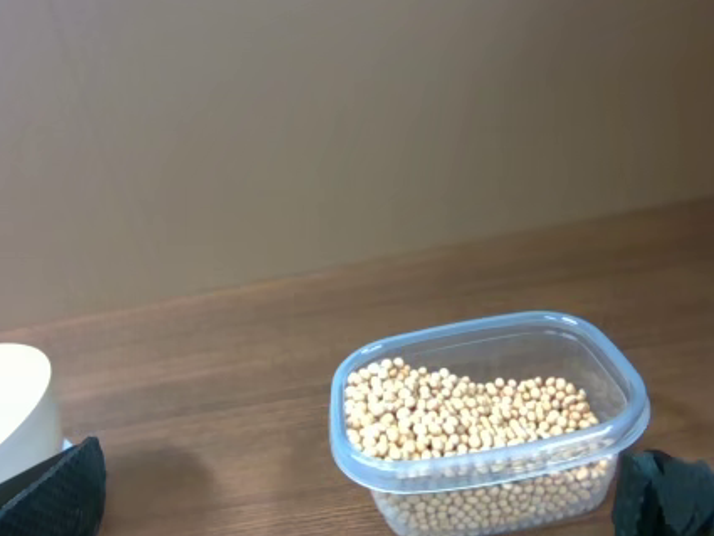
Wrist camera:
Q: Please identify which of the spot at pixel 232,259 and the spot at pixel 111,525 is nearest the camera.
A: the spot at pixel 111,525
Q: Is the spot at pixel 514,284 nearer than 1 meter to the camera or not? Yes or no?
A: yes
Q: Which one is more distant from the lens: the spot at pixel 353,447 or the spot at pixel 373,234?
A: the spot at pixel 373,234
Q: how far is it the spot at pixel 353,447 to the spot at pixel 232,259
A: 0.402 meters
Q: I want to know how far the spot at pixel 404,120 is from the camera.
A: 0.572 meters
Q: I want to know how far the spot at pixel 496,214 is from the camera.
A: 0.625 meters
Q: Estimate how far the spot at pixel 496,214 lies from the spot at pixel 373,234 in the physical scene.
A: 0.143 meters
